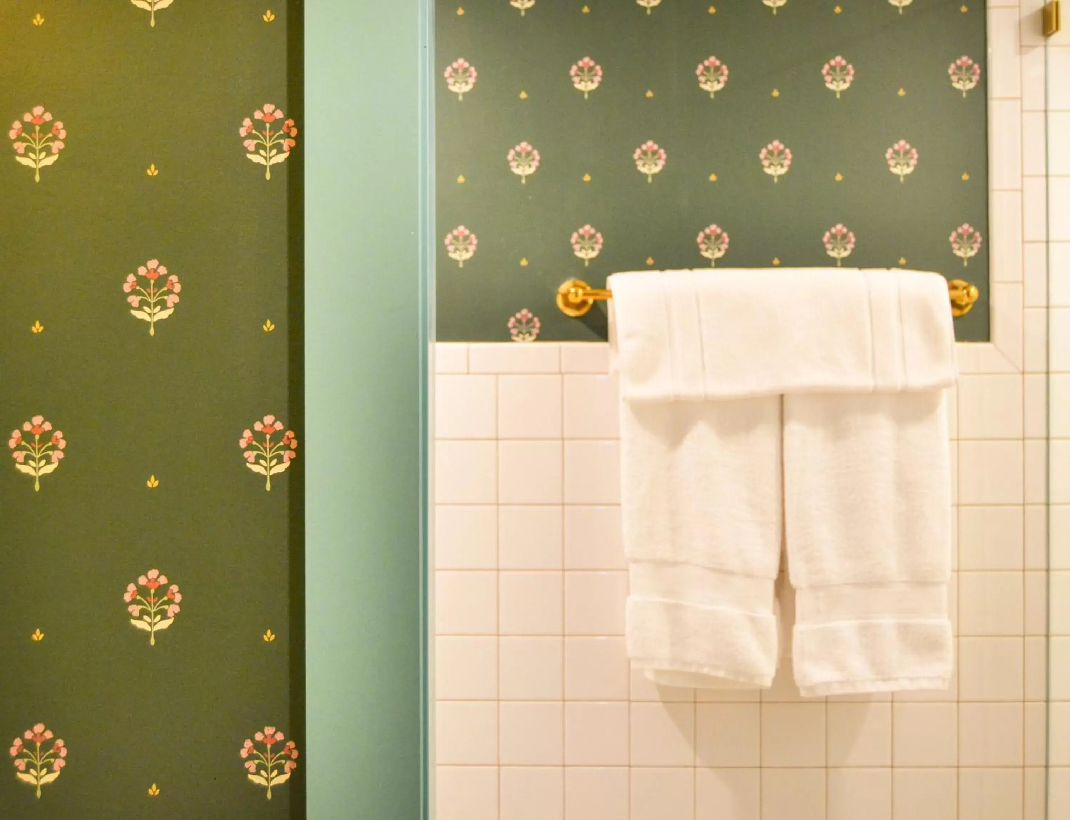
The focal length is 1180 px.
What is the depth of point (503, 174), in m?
1.986
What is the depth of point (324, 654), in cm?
168.3
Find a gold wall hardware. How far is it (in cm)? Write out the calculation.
Position in the image: (590, 295)
Edges: (558, 298), (978, 295)
Size in the image = sqrt((978 - 558)^2 + (298 - 295)^2) = 420 px
True size: about 69.7 cm
Distance = focal length * true size / size in the image = 1180 * 69.7 / 420 = 195.8 cm
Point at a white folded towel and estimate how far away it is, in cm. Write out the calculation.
Position in the image: (785, 470)
Edges: (766, 272), (808, 692)
Size in the image = sqrt((808 - 766)^2 + (692 - 272)^2) = 422 px
True size: about 65.6 cm
Distance = focal length * true size / size in the image = 1180 * 65.6 / 422 = 183.4 cm
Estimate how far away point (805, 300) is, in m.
1.834
